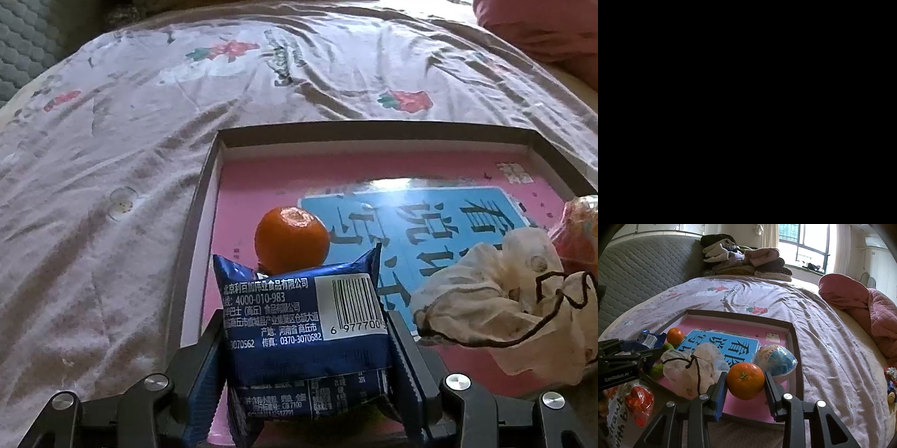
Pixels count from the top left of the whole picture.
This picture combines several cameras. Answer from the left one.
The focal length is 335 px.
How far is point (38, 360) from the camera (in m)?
0.137
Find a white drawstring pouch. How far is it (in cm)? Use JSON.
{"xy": [506, 304], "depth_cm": 11.3}
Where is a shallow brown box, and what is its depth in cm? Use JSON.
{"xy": [370, 134], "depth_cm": 26.6}
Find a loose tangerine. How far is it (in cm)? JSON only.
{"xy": [292, 239], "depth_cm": 16.9}
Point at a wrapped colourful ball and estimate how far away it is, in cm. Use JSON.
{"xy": [597, 225], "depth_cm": 15.3}
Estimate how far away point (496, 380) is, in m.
0.135
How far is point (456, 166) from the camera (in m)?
0.263
